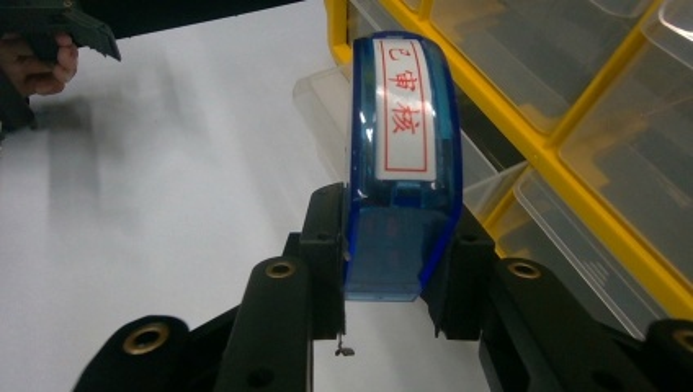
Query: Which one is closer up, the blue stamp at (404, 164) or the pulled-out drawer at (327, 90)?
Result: The blue stamp
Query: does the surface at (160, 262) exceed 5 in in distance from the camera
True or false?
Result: True
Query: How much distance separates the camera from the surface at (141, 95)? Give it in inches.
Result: 14.1 in
